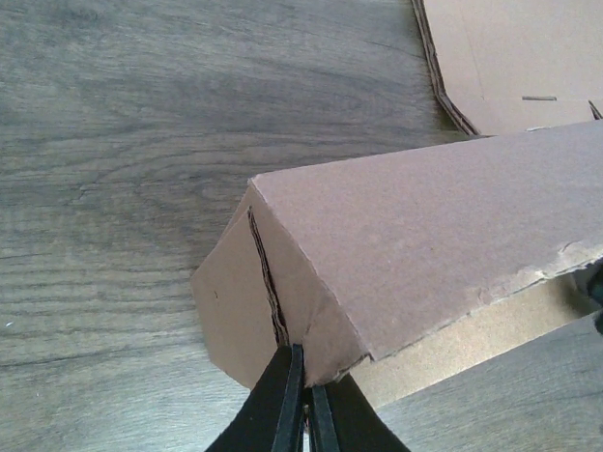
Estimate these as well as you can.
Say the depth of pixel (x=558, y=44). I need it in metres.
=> About 0.471 metres.
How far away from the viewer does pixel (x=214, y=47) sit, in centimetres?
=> About 30.9 centimetres.
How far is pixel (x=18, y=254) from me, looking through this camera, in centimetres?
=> About 23.2 centimetres.
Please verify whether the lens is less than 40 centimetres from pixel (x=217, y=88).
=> Yes.
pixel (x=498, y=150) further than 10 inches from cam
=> No.
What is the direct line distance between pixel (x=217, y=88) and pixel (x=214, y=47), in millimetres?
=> About 37 millimetres.
